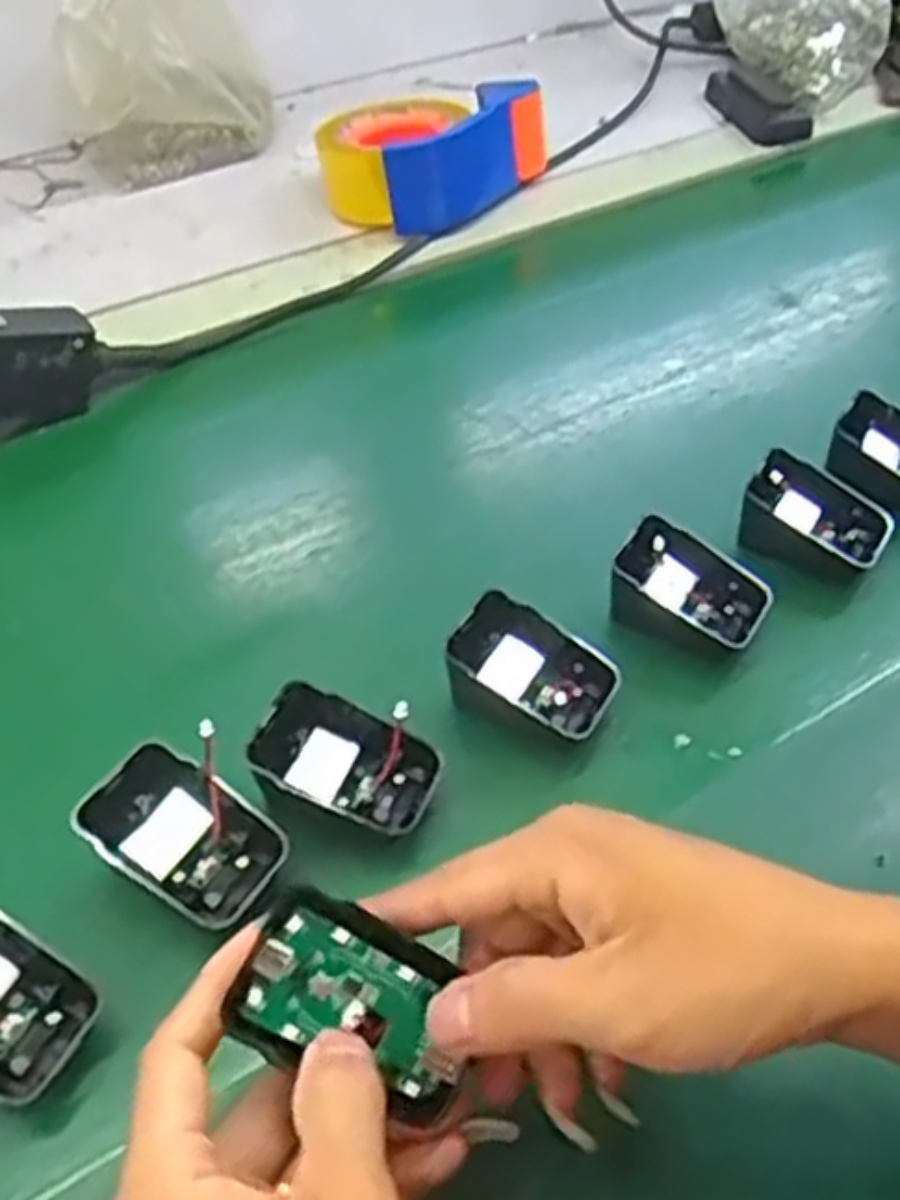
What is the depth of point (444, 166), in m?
0.755
